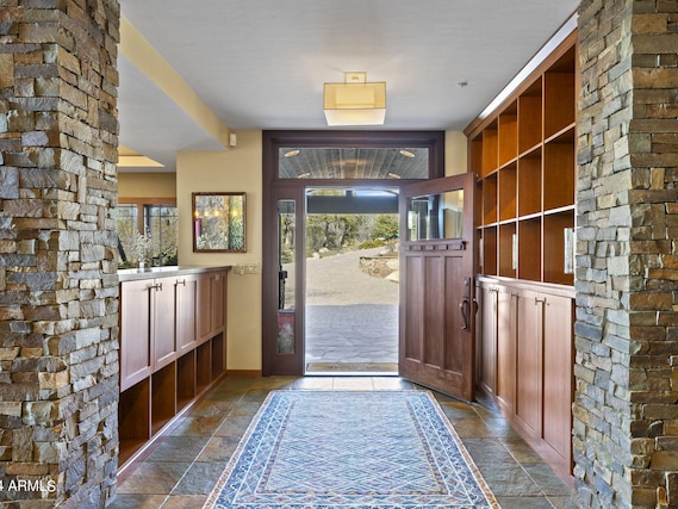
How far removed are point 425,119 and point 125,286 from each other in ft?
10.3

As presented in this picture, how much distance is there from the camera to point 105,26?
8.00 ft

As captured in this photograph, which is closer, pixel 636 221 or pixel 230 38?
pixel 636 221

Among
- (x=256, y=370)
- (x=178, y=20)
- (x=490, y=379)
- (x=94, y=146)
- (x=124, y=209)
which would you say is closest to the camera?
(x=94, y=146)

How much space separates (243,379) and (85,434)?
115 inches

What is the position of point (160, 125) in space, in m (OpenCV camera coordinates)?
(-1.51, -1.09, 4.32)

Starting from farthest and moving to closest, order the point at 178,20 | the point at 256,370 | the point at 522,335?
the point at 256,370 → the point at 522,335 → the point at 178,20

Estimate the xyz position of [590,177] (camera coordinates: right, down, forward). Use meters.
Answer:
(1.17, -0.36, 2.31)

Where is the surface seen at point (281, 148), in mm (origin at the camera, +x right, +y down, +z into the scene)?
(-601, -1119, 5345)

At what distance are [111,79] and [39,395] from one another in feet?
4.92

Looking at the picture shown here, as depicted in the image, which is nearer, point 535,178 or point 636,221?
point 636,221

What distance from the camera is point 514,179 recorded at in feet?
13.7

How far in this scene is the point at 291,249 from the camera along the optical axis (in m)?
5.26

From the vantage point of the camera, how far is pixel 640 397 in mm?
1946

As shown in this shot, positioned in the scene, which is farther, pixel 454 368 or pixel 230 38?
pixel 454 368

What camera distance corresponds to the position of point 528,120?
3.68 m

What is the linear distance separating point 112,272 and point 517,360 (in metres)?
2.66

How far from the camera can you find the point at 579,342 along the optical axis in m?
2.40

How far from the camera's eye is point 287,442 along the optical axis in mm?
3340

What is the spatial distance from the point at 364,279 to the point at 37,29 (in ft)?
38.8

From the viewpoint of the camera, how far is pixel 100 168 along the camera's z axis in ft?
7.85

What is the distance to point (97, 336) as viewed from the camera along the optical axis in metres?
2.33

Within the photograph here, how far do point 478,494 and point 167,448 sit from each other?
1.92 meters
